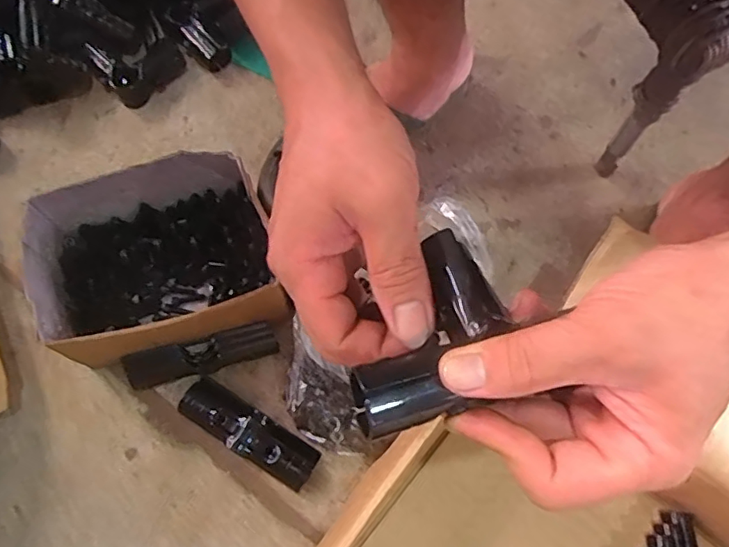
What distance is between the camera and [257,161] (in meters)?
0.591

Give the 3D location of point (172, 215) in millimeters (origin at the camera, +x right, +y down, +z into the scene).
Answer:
(-190, -57, 546)

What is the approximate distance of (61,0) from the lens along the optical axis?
1.940 feet

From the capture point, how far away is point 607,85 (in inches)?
24.82

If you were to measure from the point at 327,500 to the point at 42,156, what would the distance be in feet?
1.550

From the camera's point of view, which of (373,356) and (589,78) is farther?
(589,78)

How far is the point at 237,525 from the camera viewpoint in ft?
1.553

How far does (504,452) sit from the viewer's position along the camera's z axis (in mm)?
224

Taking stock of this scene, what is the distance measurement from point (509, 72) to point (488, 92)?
3.9cm

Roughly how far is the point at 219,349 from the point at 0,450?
0.720 ft

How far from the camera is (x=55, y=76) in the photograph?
60.4 cm

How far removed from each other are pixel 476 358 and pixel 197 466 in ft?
1.170

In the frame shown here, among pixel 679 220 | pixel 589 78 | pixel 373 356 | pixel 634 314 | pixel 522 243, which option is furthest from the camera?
pixel 589 78

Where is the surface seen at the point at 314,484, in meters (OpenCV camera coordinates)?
(-0.044, 0.186, 0.486)

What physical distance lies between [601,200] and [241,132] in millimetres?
389

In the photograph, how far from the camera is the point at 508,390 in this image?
0.715 feet

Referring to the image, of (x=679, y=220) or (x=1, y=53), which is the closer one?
(x=679, y=220)

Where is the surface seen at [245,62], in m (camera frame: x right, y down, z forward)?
(-0.136, -0.241, 0.630)

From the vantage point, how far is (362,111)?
0.793 feet

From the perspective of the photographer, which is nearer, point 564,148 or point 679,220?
point 679,220

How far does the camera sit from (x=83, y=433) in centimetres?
50.5

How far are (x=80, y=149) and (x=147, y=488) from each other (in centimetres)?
36.5

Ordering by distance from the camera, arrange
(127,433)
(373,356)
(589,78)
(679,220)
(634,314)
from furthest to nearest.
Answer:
(589,78) > (127,433) > (679,220) > (373,356) > (634,314)
